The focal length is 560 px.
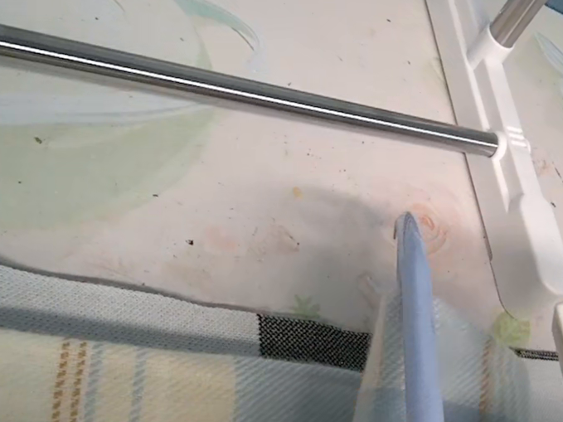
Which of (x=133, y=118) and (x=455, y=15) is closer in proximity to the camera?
(x=133, y=118)

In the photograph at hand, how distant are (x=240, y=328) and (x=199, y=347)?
0.070ft

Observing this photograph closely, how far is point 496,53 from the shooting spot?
0.416 m

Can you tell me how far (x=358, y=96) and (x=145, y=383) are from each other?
0.810ft

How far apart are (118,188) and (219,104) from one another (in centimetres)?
6.8

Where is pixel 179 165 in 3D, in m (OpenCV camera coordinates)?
(-0.051, -0.021, 0.346)

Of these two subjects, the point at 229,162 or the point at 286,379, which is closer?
the point at 286,379

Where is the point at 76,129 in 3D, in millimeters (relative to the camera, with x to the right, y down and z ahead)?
(-96, -36, 339)

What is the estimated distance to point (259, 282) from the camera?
32.3 centimetres

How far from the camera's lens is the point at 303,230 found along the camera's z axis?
34.8 cm

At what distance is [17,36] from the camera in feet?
1.030

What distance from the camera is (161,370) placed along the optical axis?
0.249 m

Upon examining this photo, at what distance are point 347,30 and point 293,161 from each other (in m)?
0.132

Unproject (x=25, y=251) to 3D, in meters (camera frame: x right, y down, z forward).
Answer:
(-0.108, 0.020, 0.301)

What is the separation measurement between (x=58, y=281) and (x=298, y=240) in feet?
0.392

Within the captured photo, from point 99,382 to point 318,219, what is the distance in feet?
0.508

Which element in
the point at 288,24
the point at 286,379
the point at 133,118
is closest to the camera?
the point at 286,379

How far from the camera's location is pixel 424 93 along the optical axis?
444 millimetres

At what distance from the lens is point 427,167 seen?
15.95 inches

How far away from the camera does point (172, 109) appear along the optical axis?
36.3 centimetres

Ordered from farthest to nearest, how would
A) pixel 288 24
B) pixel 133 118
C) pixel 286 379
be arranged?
pixel 288 24
pixel 133 118
pixel 286 379

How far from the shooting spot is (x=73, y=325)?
0.912 ft

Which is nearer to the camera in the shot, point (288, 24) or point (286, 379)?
point (286, 379)
